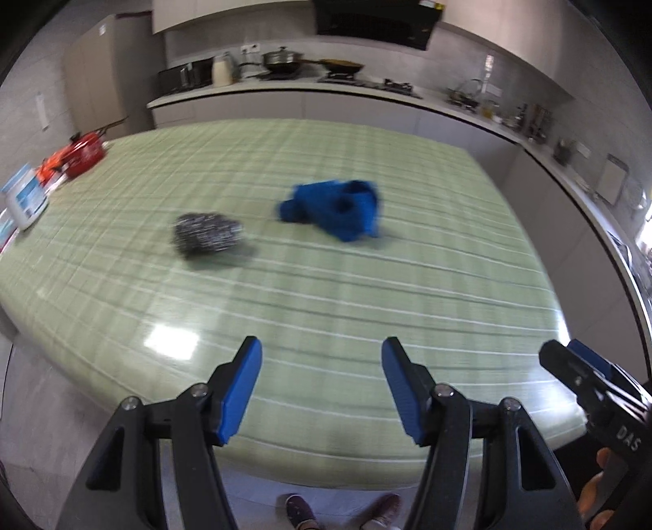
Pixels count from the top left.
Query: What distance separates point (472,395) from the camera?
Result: 0.166 meters
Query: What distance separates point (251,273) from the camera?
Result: 0.236 meters
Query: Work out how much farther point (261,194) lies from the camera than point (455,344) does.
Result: 0.121 meters
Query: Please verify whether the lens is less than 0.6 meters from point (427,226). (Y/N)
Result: Y
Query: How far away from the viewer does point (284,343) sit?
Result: 0.194 meters
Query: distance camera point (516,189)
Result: 1.323 meters
